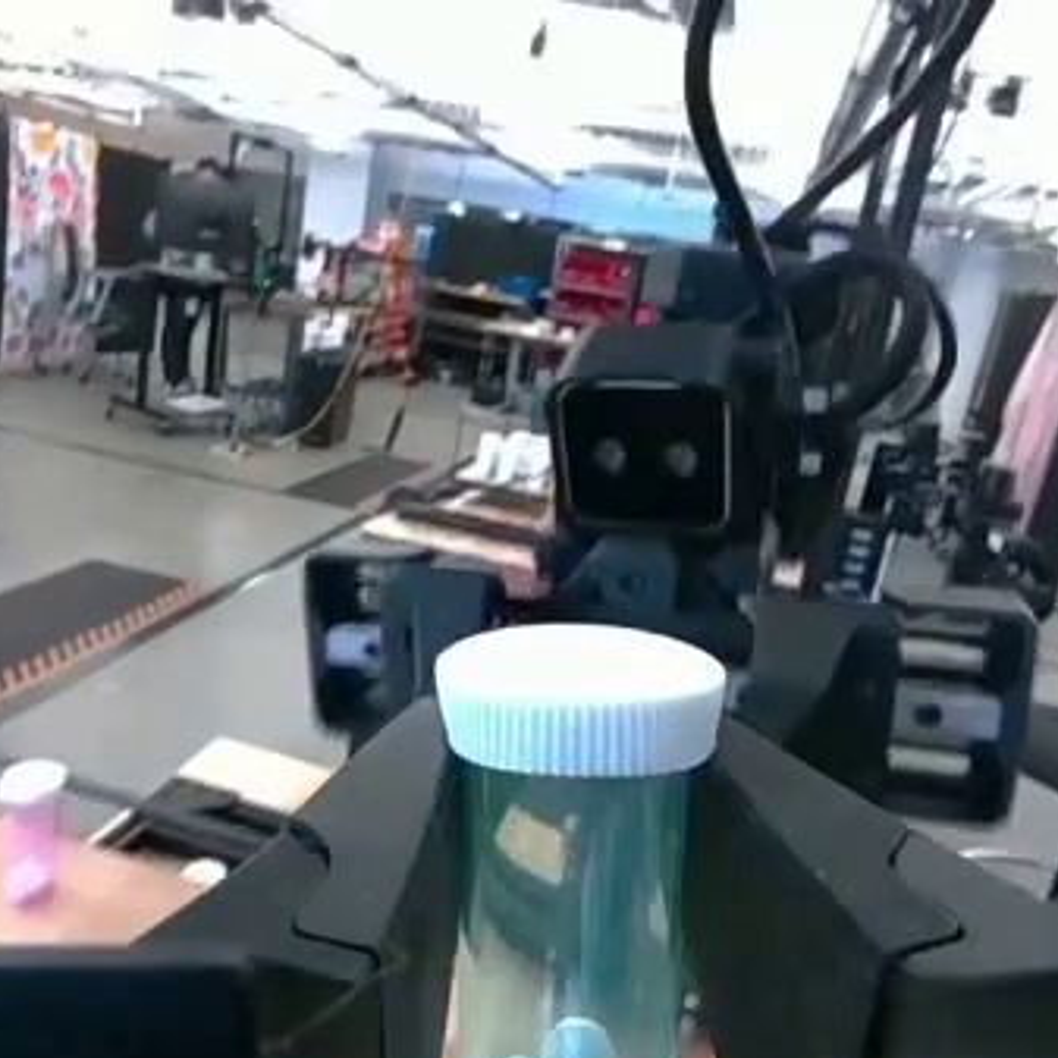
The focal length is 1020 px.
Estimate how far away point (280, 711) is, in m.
2.905
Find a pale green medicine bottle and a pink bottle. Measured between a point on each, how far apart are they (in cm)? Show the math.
Pale green medicine bottle: at (582, 704), depth ≈ 8.7 cm
Pink bottle: at (29, 783), depth ≈ 46.5 cm
Gap in the image plane ≈ 23.4 cm
Depth gap = 46.5 - 8.7 = 37.8 cm
Distance = √(gap in the image plane² + depth gap²) = √(23.4² + 37.8²) = 44.5 cm
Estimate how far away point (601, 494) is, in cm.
25.4
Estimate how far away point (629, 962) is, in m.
0.092
